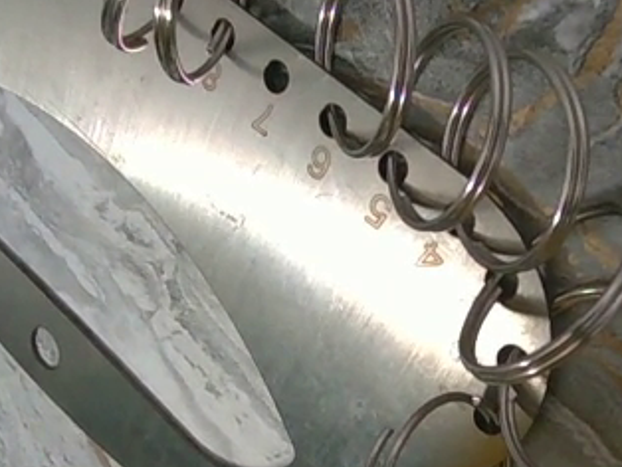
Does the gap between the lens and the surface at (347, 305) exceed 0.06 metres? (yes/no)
Yes
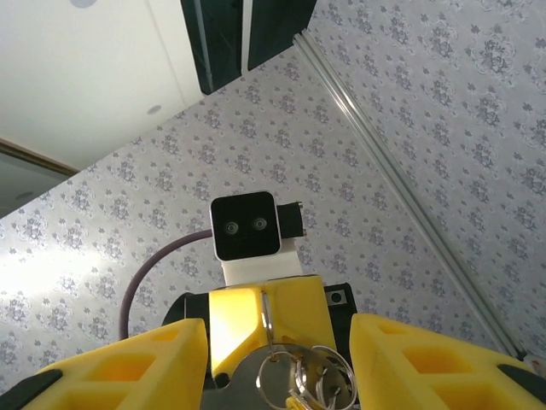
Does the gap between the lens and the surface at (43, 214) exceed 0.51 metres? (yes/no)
Yes
